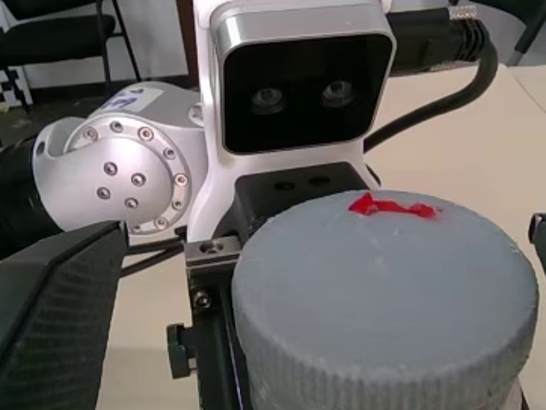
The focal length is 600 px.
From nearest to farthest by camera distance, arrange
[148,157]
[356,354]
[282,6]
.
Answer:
[356,354] < [282,6] < [148,157]

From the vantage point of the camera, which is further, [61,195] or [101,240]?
[61,195]

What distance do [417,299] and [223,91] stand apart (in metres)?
0.076

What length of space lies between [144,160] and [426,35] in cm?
12.2

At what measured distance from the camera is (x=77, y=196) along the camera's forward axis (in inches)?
9.42

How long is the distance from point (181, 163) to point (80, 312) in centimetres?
16.0

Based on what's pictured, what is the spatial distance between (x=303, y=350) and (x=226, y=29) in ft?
0.265

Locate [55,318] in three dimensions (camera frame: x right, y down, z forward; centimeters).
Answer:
(-2.7, 1.4, 7.4)

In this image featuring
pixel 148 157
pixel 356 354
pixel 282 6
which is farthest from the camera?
pixel 148 157

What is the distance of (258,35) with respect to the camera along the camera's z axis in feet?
0.424

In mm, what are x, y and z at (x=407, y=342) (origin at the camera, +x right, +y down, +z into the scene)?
(18, 18, 77)

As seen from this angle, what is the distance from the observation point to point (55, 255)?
0.080 meters

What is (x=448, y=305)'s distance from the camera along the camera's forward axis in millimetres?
83

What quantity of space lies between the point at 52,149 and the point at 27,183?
0.016m

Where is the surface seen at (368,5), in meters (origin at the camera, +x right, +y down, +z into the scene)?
(0.023, -0.048, 0.139)

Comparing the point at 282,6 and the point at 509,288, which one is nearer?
the point at 509,288

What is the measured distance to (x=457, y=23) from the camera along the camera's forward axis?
0.541 feet

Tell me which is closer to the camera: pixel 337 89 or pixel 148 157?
pixel 337 89

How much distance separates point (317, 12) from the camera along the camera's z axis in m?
0.135

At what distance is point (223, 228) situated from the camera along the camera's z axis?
0.179m

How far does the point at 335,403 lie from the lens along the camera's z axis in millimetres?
76

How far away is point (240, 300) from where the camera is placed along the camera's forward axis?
0.287 ft

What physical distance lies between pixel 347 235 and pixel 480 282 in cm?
2.1
